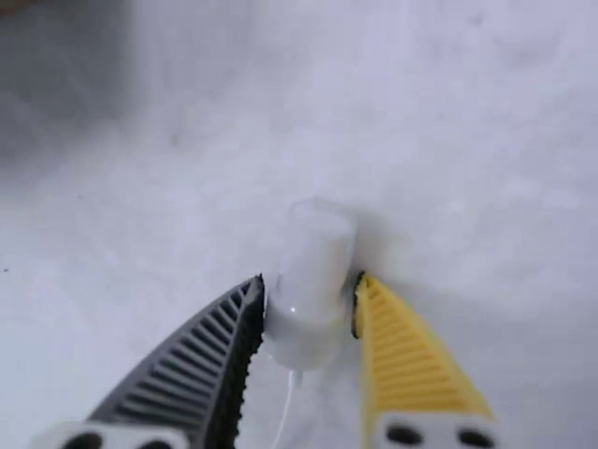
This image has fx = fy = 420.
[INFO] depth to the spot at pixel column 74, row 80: 13.3 centimeters
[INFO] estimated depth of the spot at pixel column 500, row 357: 15.2 centimeters
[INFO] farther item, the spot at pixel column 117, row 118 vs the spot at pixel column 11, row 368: the spot at pixel column 11, row 368
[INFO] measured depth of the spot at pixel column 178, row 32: 11.9 centimeters
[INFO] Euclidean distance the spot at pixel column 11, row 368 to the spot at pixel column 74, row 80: 16.4 centimeters
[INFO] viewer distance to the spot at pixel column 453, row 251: 13.5 centimeters
